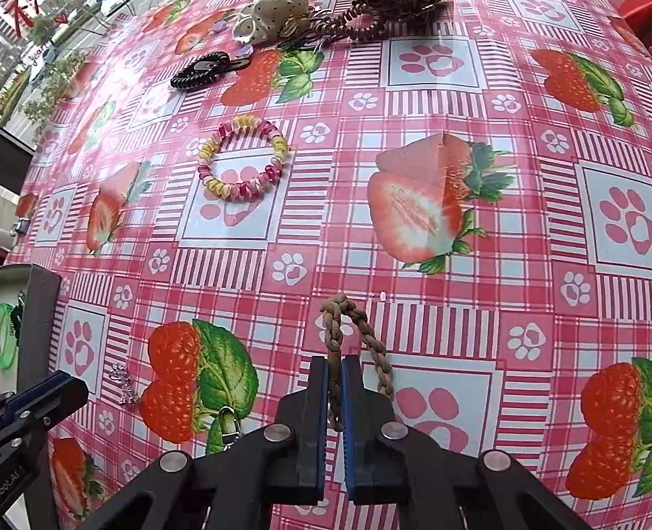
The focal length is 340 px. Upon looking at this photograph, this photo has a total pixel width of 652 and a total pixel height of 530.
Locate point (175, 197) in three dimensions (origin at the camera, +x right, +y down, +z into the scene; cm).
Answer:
(-11.0, -5.0, 22.4)

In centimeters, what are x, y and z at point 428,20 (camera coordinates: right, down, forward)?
(8.2, -20.2, 21.1)

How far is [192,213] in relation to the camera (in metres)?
0.214

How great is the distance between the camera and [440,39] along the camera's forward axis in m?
0.214

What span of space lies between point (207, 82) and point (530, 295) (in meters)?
0.306

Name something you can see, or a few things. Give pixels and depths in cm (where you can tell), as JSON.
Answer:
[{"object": "clip", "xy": [123, 385], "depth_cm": 18.9}, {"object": "brown braided bracelet", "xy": [335, 336]}, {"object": "strawberry tablecloth", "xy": [449, 92], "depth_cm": 19.3}]

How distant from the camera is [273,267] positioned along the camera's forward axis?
0.606 ft

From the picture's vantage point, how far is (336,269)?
0.175m

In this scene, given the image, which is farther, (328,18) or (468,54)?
(328,18)

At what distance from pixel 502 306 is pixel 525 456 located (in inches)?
3.02

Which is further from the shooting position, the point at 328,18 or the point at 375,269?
the point at 328,18

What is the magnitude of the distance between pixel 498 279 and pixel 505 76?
0.507ft

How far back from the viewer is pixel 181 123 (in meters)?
0.253

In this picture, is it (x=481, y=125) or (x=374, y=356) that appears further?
(x=481, y=125)

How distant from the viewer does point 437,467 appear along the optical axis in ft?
0.192

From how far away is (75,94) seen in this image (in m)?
0.365

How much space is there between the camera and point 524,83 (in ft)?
0.596

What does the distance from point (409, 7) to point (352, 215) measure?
178 mm
